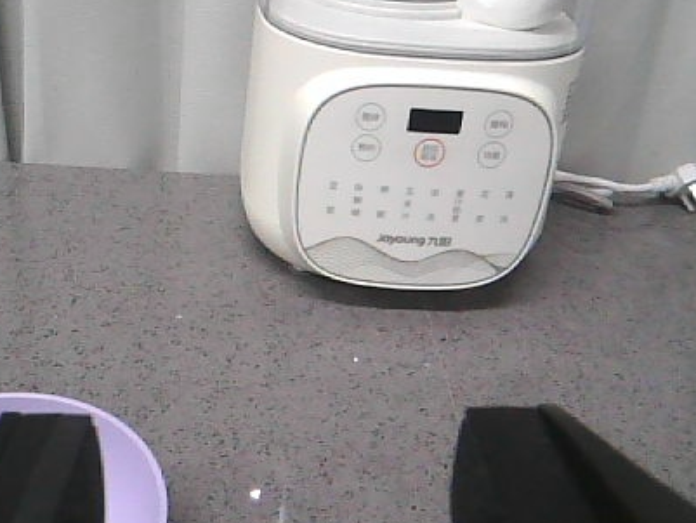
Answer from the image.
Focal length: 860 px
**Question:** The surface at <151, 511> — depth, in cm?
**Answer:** 32.9 centimeters

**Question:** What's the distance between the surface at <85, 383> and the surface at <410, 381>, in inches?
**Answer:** 7.1 inches

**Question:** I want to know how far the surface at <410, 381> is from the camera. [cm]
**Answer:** 49.5 centimeters

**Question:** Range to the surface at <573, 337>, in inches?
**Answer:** 21.8 inches

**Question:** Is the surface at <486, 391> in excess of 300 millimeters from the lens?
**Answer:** yes

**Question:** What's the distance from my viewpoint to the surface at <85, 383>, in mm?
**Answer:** 460 millimeters

